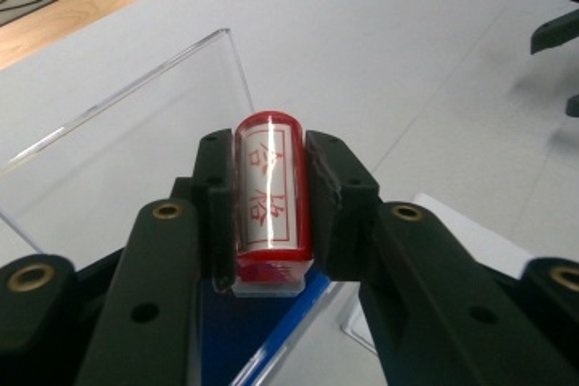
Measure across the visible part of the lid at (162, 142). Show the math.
True size ≈ 18.0 cm
Edge pixels: (18, 232), (247, 89)
Apparent size = √((247 - 18)² + (232 - 89)²) = 270 px
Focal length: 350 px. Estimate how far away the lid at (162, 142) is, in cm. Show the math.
Distance = focal length · true size / apparent size = 350 · 18.0 / 270 = 23.3 cm
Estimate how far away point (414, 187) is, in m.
0.240
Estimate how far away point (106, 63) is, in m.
0.312
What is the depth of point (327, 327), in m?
0.190
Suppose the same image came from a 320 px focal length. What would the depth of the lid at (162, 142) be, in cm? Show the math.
Distance = focal length · true size / apparent size = 320 · 18.0 / 270 = 21.3 cm
